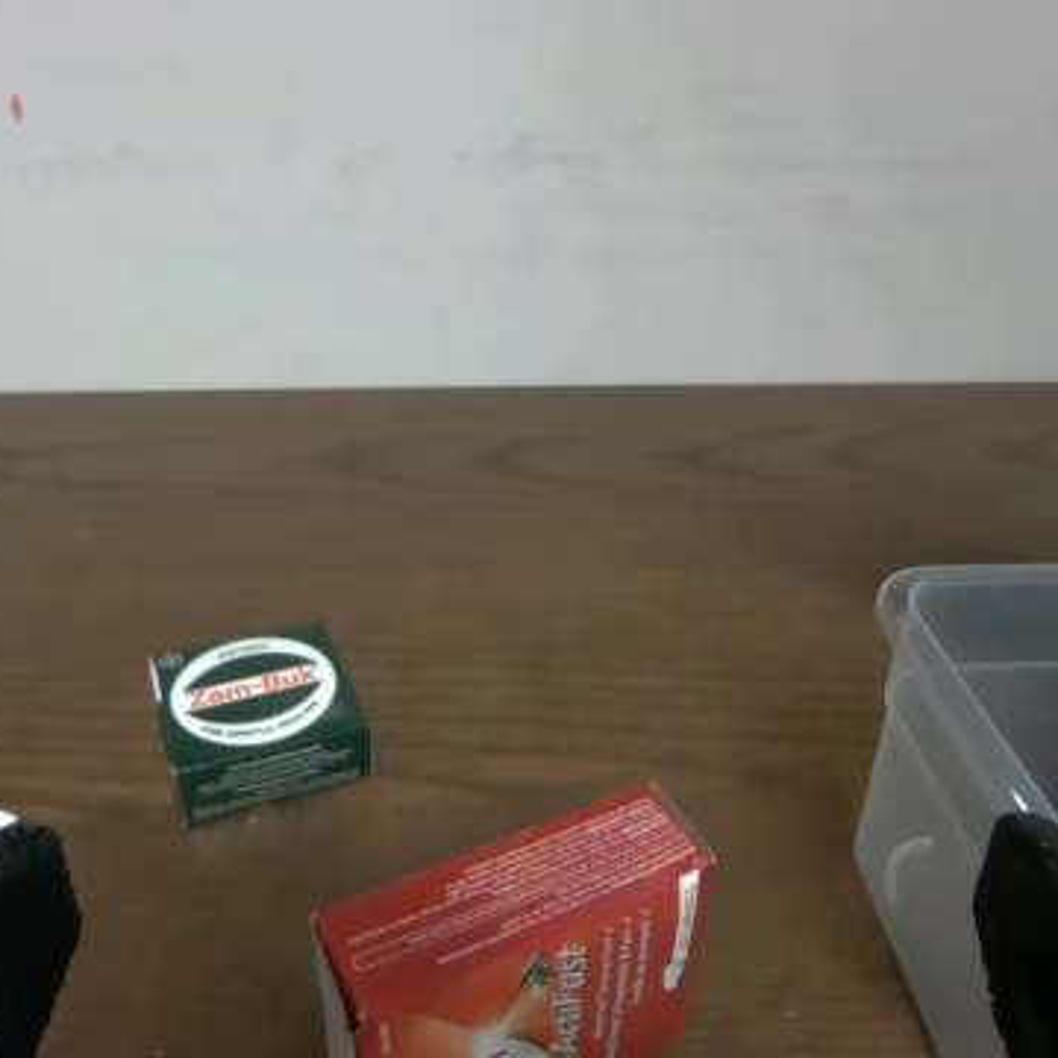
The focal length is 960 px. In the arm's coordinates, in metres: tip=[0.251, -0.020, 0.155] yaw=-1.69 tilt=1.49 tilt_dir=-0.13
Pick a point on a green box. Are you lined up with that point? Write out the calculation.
Green box: pixel (257, 721)
Where the gripper would land, going straight down: below the image
Offset right in the image: about -0.074 m
Offset up in the image: about 0.172 m
Image right, in the arm's axes = (cos(yaw), sin(yaw)) = (cos(-1.69), sin(-1.69)) = (-0.119, -0.993)
Image up, in the arm's axes = (-sin(yaw), cos(yaw)) = (0.993, -0.119)
Move = offset right * image right + offset up * image up = -0.074 * (-0.119, -0.993) + 0.172 * (0.993, -0.119) = (0.180, 0.053) m
Goal = tip + move = (0.251, -0.020) + (0.180, 0.053) = (0.431, 0.033) m
Length of the move = sqrt(0.180^2 + 0.053^2) = 0.188 m
Lined up (within 0.02 m)? 0.188 >= 0.02, so no
